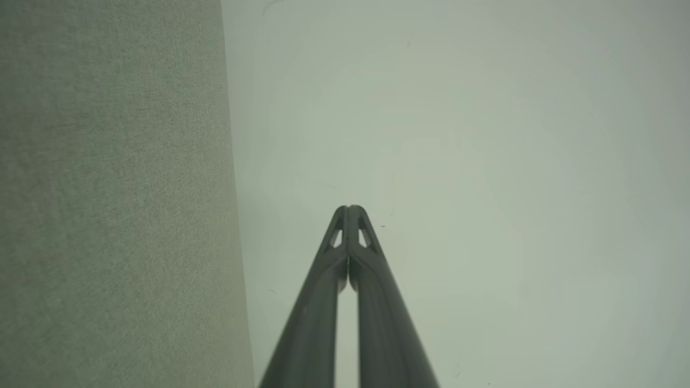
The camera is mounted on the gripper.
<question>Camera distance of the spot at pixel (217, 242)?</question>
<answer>0.261 metres or so.</answer>
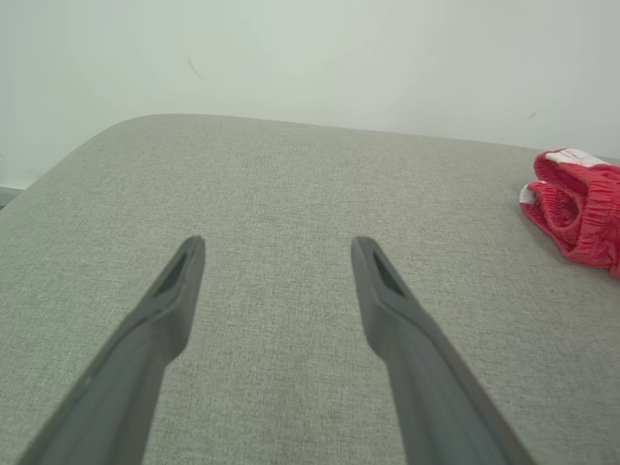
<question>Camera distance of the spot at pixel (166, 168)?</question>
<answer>0.336 metres or so.</answer>
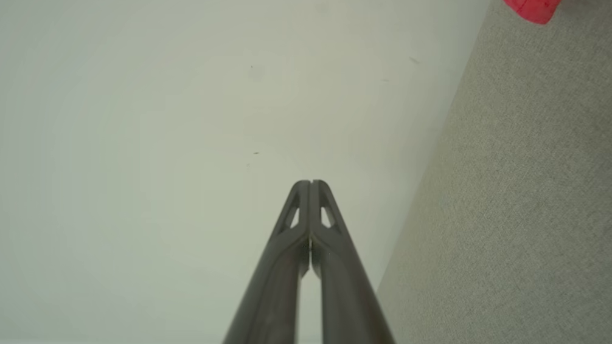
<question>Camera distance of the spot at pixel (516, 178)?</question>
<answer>0.217 metres or so.</answer>
